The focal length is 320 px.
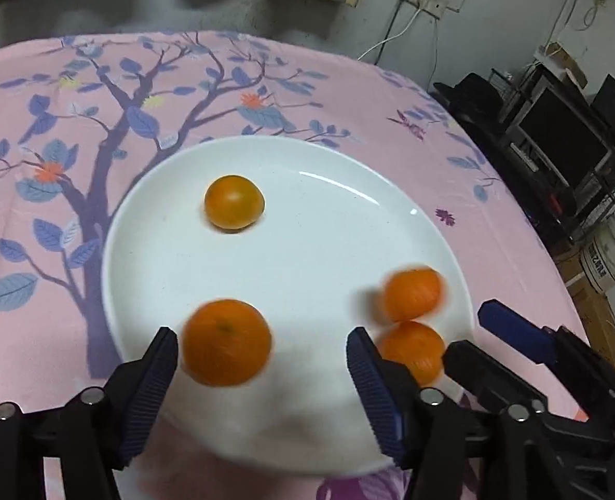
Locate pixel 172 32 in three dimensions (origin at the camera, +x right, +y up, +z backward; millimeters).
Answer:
(-201, 351, -389)

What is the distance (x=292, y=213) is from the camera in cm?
25.2

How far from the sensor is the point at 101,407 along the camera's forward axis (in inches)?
2.43

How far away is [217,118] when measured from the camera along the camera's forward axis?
29.4 cm

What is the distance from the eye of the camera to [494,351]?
25.1 centimetres

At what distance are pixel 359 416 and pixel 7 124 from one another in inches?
15.71

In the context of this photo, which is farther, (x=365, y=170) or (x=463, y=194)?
(x=463, y=194)

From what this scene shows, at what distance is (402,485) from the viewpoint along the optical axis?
0.16 metres

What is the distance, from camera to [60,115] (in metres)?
0.22

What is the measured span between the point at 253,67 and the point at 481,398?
436 mm

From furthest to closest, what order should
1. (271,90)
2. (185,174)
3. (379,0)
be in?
(379,0)
(271,90)
(185,174)

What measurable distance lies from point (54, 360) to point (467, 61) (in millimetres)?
1527

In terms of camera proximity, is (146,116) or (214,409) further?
(146,116)

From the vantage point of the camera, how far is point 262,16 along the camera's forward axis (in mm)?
757

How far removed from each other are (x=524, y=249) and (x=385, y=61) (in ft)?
3.07

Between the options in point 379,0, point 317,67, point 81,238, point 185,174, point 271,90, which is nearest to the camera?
point 81,238

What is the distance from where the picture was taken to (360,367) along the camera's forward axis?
10.3 centimetres

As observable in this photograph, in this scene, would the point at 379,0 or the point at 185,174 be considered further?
the point at 379,0

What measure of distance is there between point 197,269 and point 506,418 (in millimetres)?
183

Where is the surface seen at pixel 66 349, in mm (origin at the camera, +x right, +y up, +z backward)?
(-134, -57, -136)

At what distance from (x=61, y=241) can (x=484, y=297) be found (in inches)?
14.52

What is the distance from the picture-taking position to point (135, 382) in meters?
0.07

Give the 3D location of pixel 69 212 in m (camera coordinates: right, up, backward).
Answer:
(-0.170, 0.028, -0.183)
